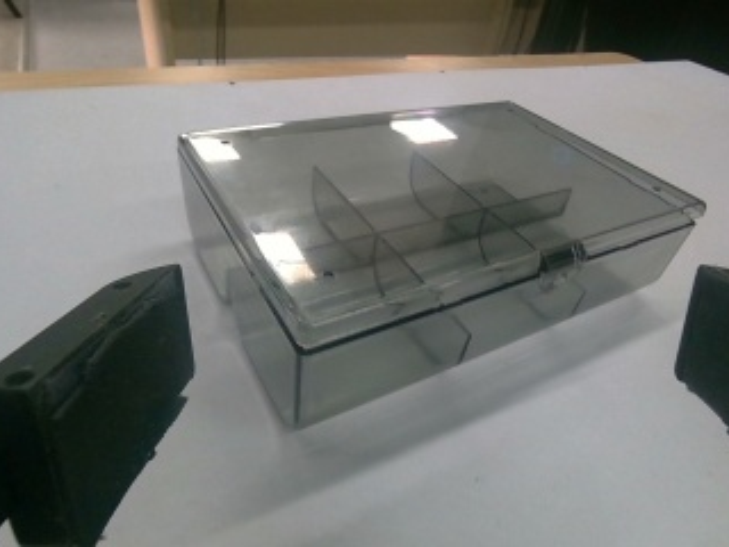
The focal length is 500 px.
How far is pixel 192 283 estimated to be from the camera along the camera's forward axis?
19.8 centimetres

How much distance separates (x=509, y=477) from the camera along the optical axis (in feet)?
0.482

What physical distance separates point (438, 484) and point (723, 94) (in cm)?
59.7

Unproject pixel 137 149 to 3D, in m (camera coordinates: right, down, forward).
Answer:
(-0.126, -0.069, 0.279)

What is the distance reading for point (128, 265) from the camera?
20.1 cm

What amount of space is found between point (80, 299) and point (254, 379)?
0.074m

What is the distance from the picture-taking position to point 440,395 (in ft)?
0.550

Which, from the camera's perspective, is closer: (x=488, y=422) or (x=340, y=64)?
(x=488, y=422)

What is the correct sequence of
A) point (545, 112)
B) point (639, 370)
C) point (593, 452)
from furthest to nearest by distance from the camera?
1. point (545, 112)
2. point (639, 370)
3. point (593, 452)

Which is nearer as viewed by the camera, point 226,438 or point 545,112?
point 226,438

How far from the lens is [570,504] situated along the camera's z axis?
5.58 inches

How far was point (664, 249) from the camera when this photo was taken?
0.206 metres

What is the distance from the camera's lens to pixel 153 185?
251 millimetres

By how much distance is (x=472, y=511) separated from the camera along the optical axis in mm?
137

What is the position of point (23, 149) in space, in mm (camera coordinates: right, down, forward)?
(-179, -65, 264)

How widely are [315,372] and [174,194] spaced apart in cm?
15.0

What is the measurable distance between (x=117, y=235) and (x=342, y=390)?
0.427 ft
